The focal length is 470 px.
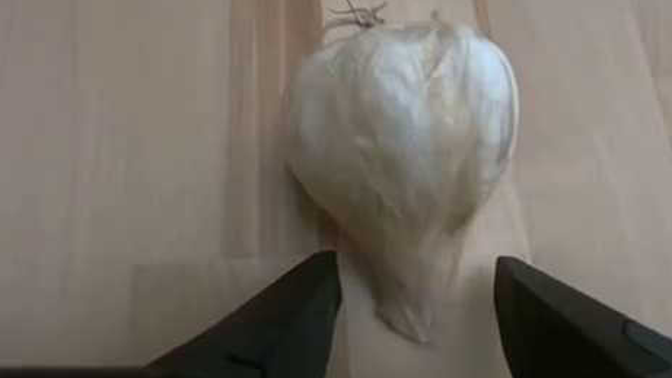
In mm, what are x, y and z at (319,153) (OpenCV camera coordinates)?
(-3, -7, 90)

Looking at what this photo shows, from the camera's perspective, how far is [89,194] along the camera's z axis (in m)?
0.106

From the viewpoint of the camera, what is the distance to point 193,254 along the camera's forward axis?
104 mm

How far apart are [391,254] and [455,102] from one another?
3.2 cm

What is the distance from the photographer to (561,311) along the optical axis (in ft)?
0.240

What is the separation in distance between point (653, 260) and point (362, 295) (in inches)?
2.85

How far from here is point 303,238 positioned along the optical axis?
0.106 m

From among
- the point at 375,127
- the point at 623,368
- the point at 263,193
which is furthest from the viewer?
the point at 263,193

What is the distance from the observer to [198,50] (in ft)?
0.381

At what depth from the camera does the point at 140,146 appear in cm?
10.9

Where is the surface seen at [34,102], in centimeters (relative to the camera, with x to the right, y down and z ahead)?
(-6.7, -1.9, 11.1)

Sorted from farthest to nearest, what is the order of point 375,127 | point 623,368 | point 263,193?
point 263,193
point 375,127
point 623,368

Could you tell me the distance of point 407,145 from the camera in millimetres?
84

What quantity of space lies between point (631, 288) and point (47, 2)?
155 mm

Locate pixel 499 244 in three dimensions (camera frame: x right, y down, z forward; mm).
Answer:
(38, 13, 108)

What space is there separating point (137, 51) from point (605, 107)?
118 millimetres

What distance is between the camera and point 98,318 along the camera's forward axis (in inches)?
3.94

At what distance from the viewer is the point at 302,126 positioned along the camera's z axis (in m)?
0.091

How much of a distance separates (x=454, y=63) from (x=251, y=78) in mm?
51

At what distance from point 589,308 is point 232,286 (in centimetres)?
7.0

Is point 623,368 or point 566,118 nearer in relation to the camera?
point 623,368

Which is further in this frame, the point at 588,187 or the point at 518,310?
the point at 588,187
